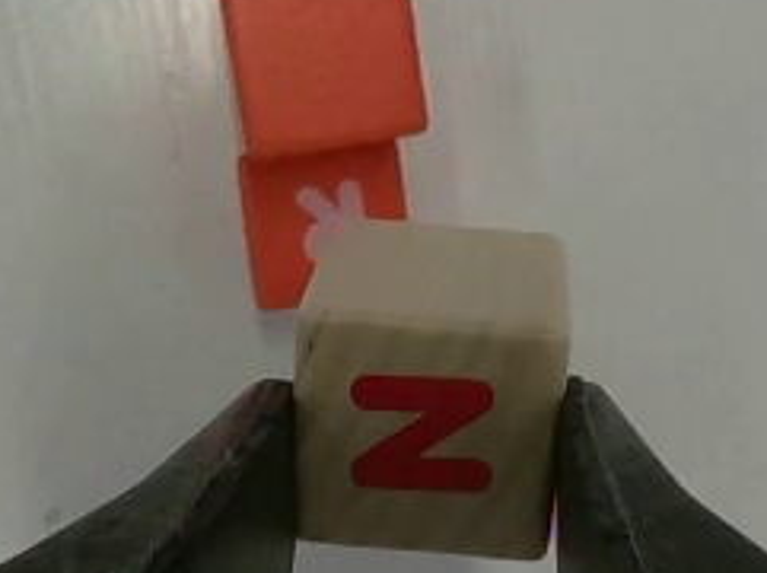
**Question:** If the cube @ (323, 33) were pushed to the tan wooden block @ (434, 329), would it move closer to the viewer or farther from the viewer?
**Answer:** closer

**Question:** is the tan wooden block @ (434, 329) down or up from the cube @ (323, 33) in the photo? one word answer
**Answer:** down

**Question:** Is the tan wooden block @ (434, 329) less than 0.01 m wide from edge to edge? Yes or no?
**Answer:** no

